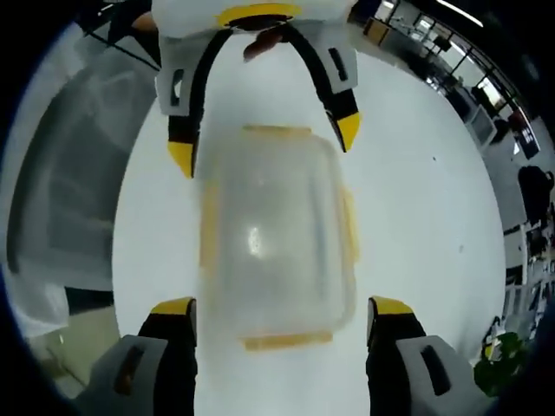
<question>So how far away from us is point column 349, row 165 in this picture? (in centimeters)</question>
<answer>24.0 cm</answer>
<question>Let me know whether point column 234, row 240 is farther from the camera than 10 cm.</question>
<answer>yep</answer>
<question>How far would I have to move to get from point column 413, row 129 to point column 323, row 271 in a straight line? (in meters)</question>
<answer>0.382 m</answer>
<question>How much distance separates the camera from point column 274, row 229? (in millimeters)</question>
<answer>200 mm</answer>
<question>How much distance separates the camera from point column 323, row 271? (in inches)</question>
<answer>7.6 in</answer>
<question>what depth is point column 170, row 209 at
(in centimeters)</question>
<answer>18.9 cm</answer>
